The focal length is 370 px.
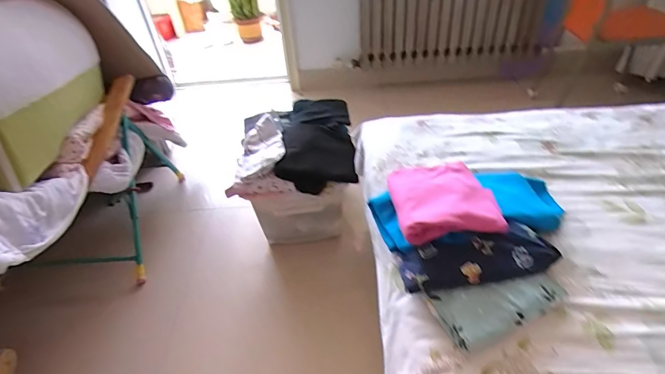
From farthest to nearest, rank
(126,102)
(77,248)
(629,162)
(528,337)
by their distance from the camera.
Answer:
(77,248), (126,102), (629,162), (528,337)

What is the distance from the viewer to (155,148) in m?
1.431

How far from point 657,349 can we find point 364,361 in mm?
1052

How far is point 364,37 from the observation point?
1990 mm

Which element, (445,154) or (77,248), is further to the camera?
(77,248)

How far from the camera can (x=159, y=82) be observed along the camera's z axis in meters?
1.299

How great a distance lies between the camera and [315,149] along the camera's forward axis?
1171mm

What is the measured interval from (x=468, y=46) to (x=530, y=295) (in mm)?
1788

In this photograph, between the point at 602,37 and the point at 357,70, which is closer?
the point at 602,37

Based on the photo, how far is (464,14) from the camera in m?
1.947

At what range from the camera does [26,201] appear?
83.2 centimetres

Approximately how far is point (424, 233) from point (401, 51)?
1.638 meters

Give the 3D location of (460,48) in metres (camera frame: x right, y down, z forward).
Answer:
(0.699, -0.754, 2.039)

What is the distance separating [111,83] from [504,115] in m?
1.201

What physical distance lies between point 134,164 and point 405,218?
97.6cm

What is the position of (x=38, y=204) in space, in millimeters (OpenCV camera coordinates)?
(-672, 40, 855)

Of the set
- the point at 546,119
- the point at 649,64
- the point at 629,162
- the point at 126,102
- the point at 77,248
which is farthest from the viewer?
the point at 649,64

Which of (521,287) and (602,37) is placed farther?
(602,37)

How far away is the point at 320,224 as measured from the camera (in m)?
1.241

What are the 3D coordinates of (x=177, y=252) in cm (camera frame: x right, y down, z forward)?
(-67.4, 28.3, 162.3)

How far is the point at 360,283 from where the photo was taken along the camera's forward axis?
1.428 m

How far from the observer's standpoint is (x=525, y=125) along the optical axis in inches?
40.02

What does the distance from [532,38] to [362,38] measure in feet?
3.155
